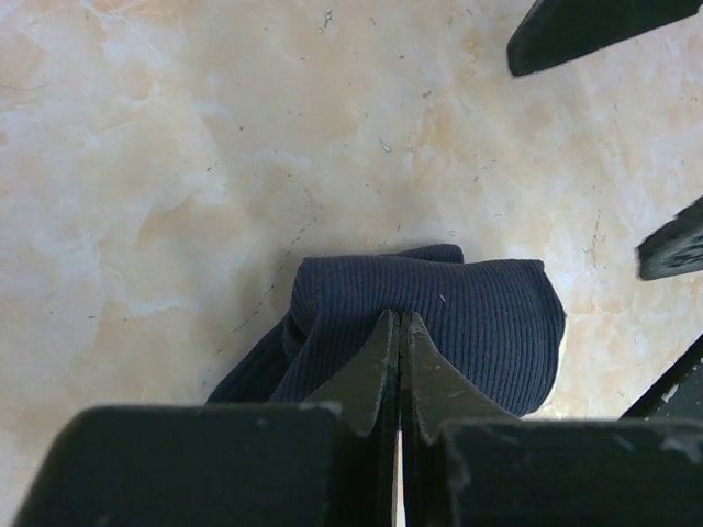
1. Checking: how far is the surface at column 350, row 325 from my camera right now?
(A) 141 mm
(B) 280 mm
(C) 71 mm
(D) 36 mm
A
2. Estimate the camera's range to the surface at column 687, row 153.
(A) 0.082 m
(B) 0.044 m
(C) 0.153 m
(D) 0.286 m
D
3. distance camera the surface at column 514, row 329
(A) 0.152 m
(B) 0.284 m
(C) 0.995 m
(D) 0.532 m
A
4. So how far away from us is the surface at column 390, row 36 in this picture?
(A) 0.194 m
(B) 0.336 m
A
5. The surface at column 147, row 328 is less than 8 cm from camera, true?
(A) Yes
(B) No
B
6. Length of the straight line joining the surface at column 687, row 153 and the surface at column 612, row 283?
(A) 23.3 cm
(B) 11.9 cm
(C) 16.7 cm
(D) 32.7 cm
B
